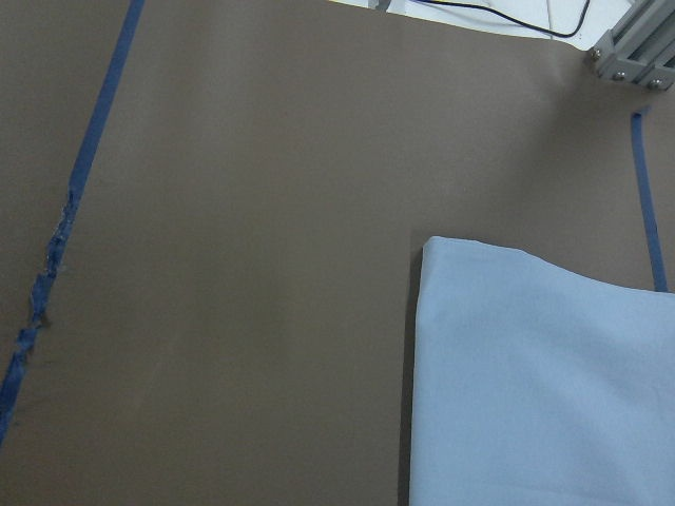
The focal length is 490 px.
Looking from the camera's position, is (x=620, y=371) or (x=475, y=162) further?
(x=475, y=162)

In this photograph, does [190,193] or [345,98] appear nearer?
[190,193]

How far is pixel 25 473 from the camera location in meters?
0.245

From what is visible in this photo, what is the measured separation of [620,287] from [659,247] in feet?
0.169

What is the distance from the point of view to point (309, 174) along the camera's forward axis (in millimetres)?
333

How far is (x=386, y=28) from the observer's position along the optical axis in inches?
15.46

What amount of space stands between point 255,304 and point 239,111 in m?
0.140

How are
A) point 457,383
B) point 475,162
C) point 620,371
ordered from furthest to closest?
point 475,162
point 620,371
point 457,383

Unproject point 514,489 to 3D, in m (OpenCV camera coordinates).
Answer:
(0.100, 0.132, 0.277)

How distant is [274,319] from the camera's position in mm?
293

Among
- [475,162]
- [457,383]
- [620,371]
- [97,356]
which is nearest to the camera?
[97,356]

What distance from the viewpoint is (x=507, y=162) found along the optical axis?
1.194ft

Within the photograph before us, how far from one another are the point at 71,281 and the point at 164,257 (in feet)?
0.172

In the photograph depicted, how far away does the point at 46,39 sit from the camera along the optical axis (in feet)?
1.111

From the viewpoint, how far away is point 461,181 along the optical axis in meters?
0.351

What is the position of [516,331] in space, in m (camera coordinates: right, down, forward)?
(0.114, 0.049, 0.315)

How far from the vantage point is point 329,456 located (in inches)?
10.65

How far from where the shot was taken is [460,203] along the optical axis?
344mm

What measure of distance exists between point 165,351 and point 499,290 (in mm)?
211

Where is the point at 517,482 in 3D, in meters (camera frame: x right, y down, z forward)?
(0.102, 0.129, 0.279)

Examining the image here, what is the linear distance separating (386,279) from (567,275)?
129mm

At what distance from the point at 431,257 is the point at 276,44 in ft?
0.651
